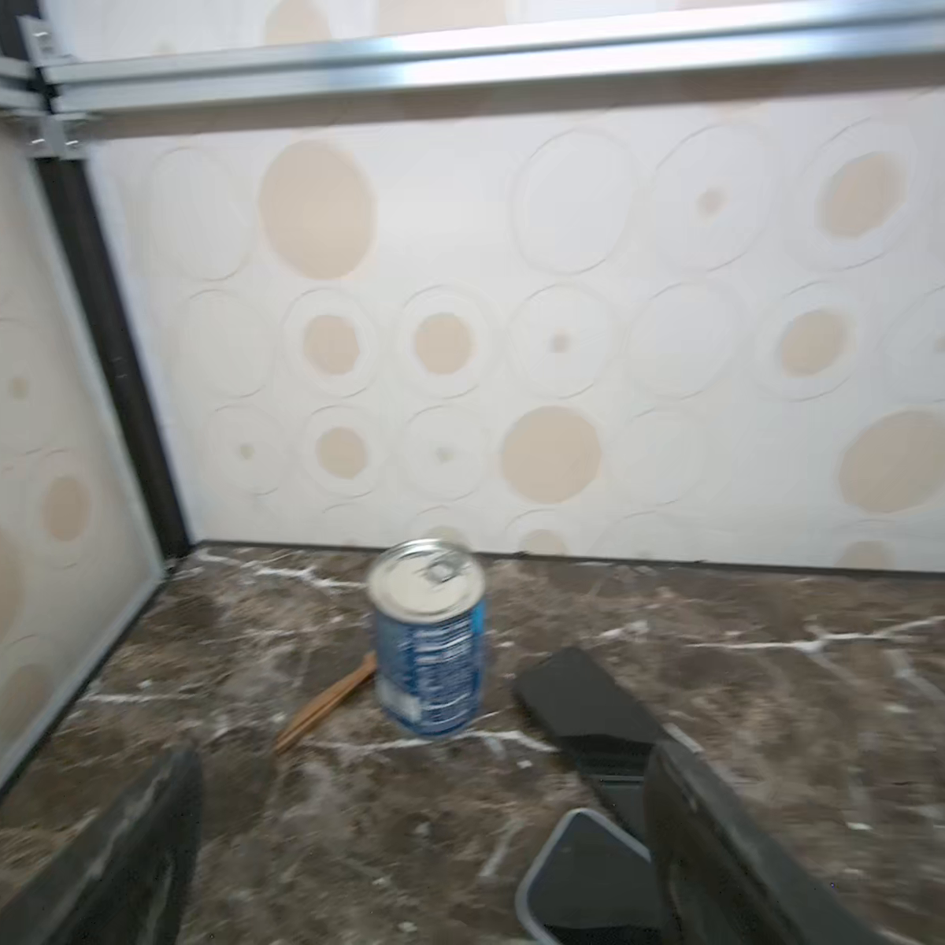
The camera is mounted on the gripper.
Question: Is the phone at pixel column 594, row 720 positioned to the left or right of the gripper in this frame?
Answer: right

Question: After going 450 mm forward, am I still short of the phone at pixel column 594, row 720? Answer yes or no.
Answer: no

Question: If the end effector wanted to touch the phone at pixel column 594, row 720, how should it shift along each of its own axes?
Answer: right: 132 mm, then down: 244 mm, then forward: 213 mm

